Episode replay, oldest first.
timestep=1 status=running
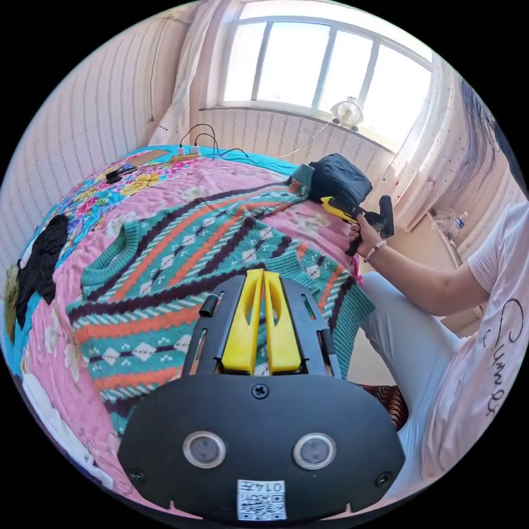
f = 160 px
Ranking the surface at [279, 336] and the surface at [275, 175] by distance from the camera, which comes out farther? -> The surface at [275, 175] is farther.
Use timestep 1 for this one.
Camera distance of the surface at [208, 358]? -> It's roughly 2.4 in from the lens.
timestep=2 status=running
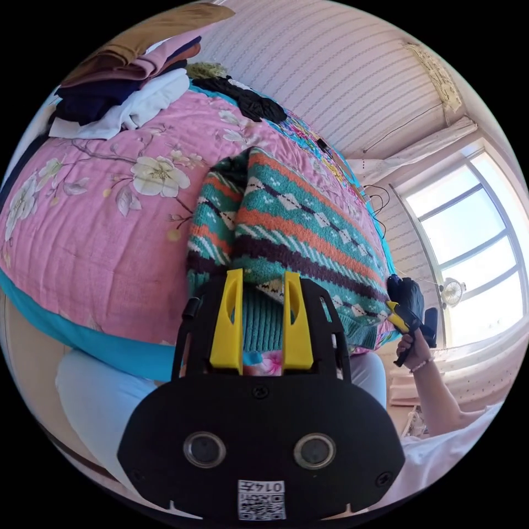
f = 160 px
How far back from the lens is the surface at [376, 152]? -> Around 61.2 in.
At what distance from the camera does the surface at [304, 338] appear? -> Maybe 2.8 in.
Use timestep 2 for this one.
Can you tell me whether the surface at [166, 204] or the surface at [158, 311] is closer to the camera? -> The surface at [158, 311], I think.
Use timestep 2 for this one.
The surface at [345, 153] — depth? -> It's roughly 67.6 in from the lens.
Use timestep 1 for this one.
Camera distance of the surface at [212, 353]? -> Somewhere near 2.5 in.
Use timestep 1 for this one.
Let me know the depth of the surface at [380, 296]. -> 16.0 in or so.
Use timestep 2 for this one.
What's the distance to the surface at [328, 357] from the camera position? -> Roughly 2.5 in.
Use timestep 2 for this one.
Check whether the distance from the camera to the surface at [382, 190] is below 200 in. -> yes
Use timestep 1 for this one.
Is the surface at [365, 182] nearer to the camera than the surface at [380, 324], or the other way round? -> The surface at [380, 324] is the nearer one.
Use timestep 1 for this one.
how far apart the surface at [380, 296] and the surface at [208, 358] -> That's roughly 20.5 in.
